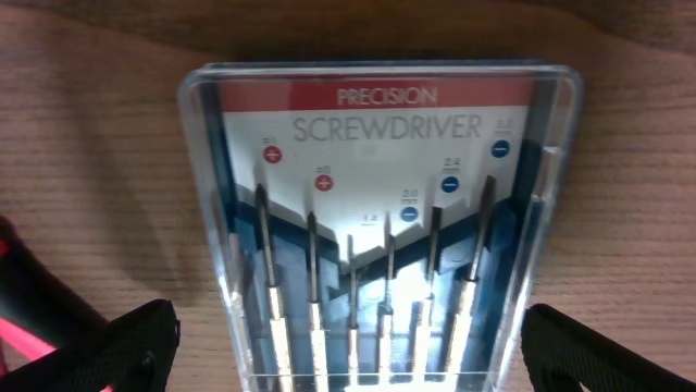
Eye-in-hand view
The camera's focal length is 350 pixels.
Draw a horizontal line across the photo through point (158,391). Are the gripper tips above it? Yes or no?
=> Yes.
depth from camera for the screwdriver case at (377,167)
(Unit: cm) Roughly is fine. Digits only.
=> 8
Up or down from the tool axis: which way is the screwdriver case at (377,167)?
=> up
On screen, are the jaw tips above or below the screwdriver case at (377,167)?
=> Below.
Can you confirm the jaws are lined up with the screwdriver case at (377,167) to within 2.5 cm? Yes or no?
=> No.
